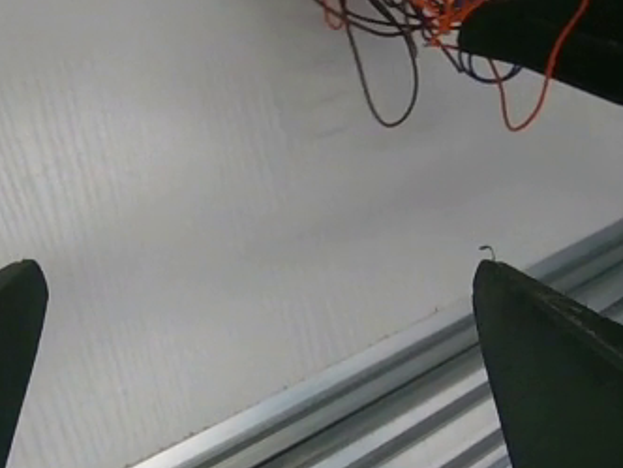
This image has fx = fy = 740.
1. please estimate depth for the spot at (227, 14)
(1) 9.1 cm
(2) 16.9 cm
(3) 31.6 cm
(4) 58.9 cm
3
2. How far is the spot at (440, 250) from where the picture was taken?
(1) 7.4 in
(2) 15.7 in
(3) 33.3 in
2
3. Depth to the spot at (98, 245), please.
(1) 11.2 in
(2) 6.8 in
1
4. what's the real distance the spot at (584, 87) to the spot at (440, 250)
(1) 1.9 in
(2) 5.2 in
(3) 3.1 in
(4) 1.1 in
2
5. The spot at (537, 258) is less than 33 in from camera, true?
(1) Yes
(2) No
1
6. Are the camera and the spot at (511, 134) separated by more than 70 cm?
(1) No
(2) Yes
1
